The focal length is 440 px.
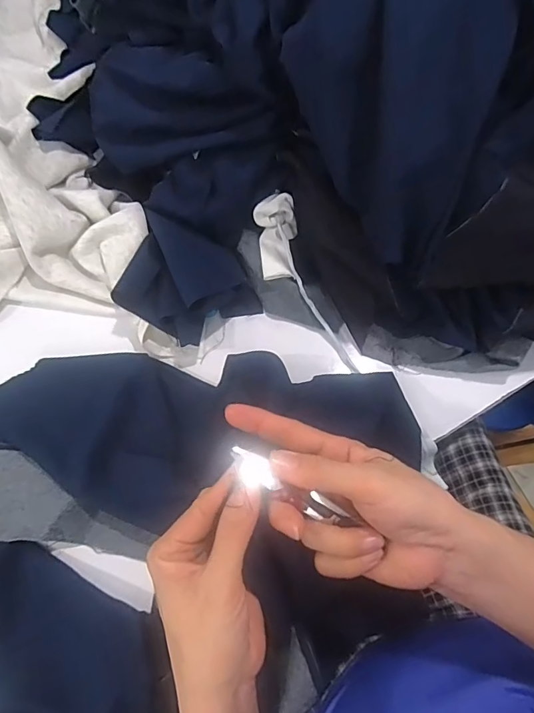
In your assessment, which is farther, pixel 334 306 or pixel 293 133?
pixel 334 306

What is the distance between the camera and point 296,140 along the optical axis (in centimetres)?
42.0

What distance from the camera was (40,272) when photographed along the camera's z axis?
0.49 m

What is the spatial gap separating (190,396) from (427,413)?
0.25 m

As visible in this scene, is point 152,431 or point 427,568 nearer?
point 427,568

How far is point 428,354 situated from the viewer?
1.563 feet

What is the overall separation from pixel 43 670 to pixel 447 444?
0.44m

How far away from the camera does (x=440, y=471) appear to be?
1.606 feet

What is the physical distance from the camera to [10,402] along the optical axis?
473mm

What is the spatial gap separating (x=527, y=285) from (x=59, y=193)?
49.8cm

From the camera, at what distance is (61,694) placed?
341mm

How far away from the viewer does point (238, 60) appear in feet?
1.21

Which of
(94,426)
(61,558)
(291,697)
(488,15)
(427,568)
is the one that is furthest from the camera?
(94,426)

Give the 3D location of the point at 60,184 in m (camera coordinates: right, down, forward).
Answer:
(-0.255, -0.212, 0.543)

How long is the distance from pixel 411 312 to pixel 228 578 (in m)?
0.33

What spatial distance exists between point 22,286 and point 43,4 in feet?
1.59

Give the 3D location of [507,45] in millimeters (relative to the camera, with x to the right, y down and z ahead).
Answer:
(162, -209, 297)

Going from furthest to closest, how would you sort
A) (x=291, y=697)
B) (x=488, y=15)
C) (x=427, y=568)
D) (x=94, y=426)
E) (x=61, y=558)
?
(x=94, y=426) > (x=61, y=558) > (x=291, y=697) > (x=488, y=15) > (x=427, y=568)

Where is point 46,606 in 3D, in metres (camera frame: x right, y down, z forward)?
(-0.191, 0.216, 0.381)

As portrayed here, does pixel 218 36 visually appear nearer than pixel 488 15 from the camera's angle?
No

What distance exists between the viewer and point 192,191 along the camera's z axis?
46.4 centimetres

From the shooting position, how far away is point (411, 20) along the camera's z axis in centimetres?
29.9

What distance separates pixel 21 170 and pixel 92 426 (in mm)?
293
